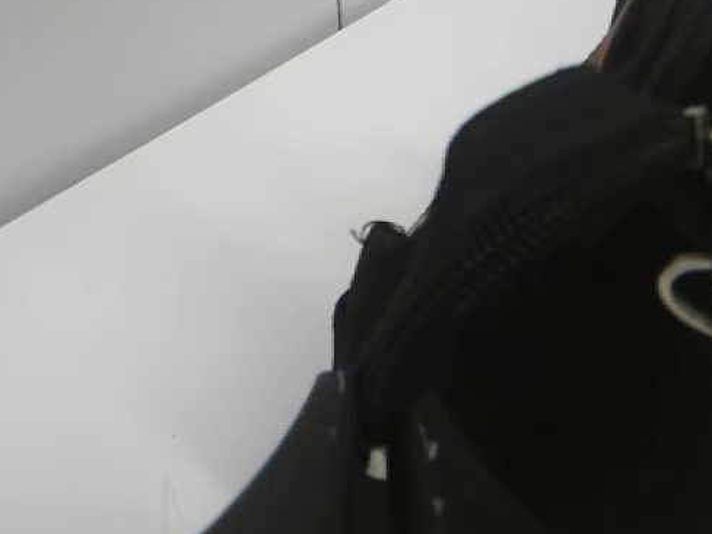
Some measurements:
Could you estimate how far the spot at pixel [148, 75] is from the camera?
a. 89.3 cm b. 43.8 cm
b.
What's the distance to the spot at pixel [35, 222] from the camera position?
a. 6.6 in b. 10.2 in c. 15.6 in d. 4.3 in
c.
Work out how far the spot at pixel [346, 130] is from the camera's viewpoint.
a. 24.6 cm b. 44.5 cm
b.
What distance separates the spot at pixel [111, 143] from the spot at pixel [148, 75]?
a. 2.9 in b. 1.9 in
b.
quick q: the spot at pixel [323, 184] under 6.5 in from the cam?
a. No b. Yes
a.
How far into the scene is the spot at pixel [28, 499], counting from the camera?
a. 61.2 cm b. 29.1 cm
b.
